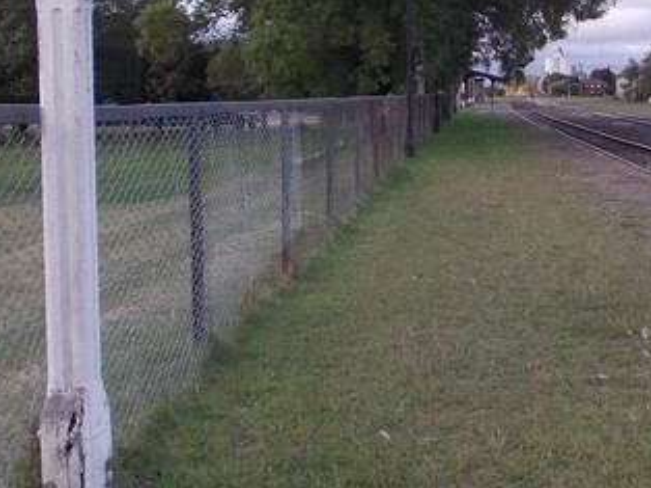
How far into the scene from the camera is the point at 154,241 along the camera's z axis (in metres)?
8.35

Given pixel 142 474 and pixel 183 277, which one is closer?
pixel 142 474

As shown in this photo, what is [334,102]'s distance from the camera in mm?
12273

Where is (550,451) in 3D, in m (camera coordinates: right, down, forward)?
(0.99, 0.91, 4.64)

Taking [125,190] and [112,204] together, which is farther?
[112,204]

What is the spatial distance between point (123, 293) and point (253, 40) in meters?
23.7

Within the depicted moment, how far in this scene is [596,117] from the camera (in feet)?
214

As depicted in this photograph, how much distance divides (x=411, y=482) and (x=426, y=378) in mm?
1518

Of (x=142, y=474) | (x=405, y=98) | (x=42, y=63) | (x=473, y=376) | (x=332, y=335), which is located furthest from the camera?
(x=405, y=98)

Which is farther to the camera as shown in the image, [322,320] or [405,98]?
[405,98]

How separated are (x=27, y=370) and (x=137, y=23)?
3440 cm

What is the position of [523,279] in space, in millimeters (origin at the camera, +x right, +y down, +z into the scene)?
(1673, 300, 8814)

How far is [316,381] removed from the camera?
5.89m

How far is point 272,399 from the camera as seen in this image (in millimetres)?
5560

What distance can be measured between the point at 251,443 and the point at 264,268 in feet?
12.8

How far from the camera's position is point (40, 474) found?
3.97 m

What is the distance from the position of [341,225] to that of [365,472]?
7.82 m

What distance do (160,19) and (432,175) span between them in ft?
68.0

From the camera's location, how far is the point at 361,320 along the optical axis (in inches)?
288

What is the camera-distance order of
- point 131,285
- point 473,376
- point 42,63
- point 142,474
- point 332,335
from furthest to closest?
1. point 131,285
2. point 332,335
3. point 473,376
4. point 142,474
5. point 42,63

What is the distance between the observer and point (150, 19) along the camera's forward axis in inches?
1495

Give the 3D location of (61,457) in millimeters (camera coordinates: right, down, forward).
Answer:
(-901, 728, 3843)

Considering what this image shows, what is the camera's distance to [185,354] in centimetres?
617
